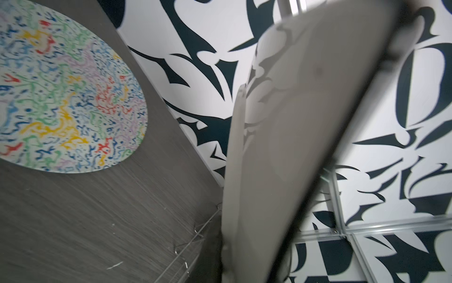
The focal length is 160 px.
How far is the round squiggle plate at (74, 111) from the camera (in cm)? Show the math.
Real span ≈ 25.2 cm
Edges: (73, 20), (73, 172)
Span in pixels = 172 - 20 = 152 px
Distance = focal length × real span / span in pixels = 160 × 25.2 / 152 = 26.5 cm
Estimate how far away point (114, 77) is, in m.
0.33
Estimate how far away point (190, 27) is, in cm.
39.0
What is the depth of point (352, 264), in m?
0.67
